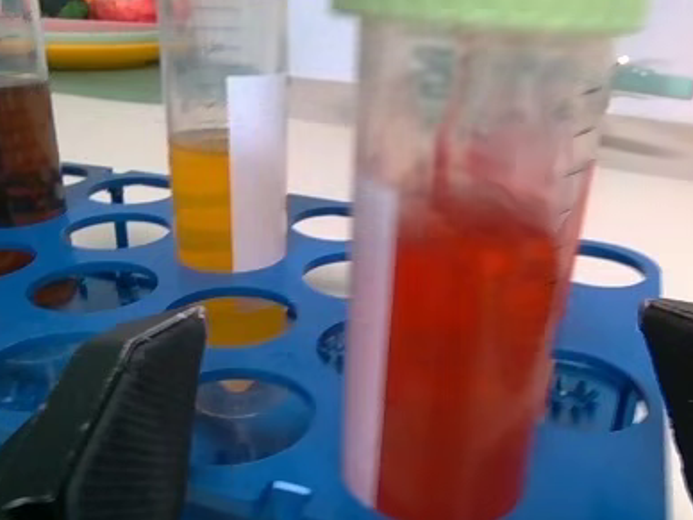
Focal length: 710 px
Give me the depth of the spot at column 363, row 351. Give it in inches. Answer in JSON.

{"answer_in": 3.6}

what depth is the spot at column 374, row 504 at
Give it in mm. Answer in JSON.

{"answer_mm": 96}

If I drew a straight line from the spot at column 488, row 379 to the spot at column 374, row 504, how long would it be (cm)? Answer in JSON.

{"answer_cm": 2.6}

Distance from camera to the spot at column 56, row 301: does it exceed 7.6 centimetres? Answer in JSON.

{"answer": true}

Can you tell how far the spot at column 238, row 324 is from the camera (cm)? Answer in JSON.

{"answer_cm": 16.3}

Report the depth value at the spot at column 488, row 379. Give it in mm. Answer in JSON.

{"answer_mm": 85}

